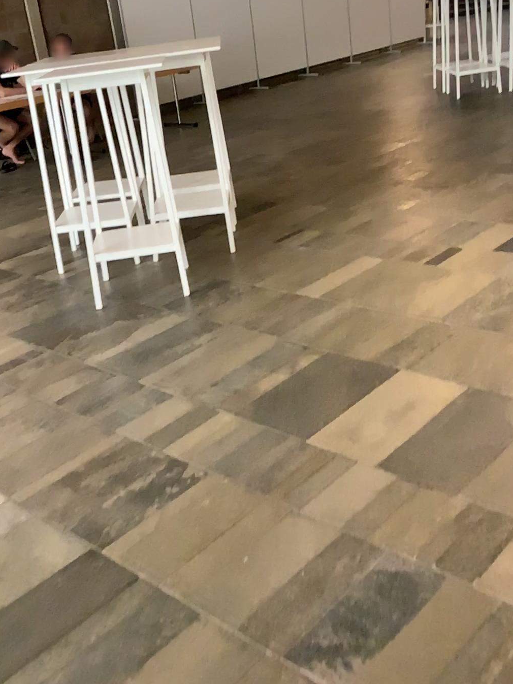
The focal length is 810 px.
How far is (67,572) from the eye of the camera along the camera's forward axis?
7.59 ft

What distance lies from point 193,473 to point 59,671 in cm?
84

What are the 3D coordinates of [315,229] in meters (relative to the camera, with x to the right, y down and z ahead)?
(0.36, -0.69, 4.91)

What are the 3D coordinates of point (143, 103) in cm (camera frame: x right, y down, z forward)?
(-56, -118, 394)

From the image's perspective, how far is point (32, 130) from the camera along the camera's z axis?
4.49 metres

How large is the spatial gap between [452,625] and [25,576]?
1157 mm

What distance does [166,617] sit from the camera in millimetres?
2106

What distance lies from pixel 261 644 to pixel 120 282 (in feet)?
9.22

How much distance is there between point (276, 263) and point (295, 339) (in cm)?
100

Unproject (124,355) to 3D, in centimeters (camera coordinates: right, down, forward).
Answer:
(-59, 6, 363)

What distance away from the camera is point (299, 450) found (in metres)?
2.75

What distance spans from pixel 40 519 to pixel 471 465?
4.40 feet

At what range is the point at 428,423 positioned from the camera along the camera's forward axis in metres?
2.80

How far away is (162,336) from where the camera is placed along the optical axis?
3777mm

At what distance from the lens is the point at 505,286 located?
3.79 meters

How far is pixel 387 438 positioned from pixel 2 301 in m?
2.59

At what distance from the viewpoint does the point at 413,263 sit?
4208 mm

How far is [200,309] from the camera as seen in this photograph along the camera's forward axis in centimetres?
401
